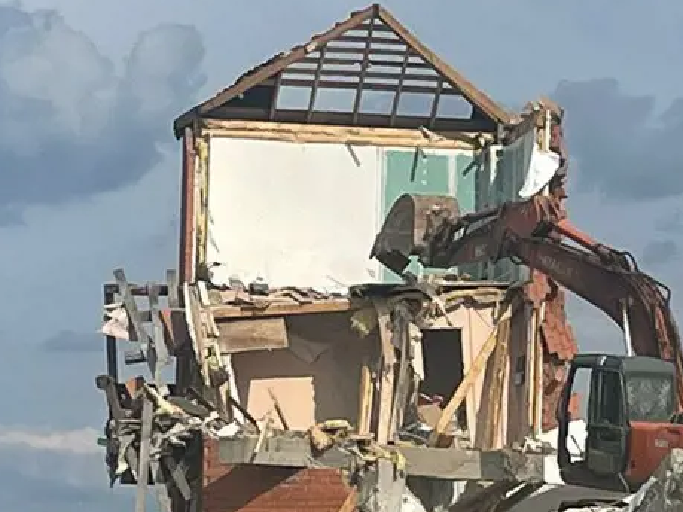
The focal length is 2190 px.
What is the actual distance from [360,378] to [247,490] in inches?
105

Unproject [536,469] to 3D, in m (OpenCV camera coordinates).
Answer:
(2.76, 3.03, 30.92)

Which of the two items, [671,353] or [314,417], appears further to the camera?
[314,417]

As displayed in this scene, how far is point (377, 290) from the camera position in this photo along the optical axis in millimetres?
35089

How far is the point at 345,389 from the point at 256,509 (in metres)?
2.64

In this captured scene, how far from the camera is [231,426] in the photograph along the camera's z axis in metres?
34.5

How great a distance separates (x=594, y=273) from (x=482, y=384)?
835cm

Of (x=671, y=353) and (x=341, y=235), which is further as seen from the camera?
(x=341, y=235)

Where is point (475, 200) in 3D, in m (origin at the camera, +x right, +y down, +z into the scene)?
(2.33, -0.97, 38.14)

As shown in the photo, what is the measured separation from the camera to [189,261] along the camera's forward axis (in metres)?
36.2

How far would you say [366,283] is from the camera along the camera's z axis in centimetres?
3686

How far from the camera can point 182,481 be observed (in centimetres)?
3579

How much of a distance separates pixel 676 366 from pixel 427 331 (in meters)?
10.4

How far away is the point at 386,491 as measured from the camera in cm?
2737

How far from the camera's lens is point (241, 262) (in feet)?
120

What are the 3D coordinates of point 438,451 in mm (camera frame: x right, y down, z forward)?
(1404, 2853, 31888)

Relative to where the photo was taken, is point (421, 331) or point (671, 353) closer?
point (671, 353)

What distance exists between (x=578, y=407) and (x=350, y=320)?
26.9 feet

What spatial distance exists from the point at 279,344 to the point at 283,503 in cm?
257

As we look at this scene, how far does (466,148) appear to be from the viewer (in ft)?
125

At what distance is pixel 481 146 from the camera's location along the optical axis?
3808cm
